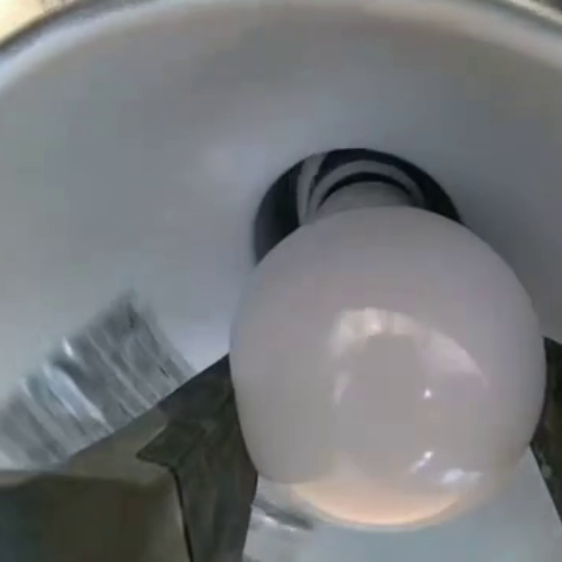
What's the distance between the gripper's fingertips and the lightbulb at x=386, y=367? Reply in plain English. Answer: The straight-line distance between the gripper tips and the lightbulb at x=386, y=367 is 3.6 centimetres.
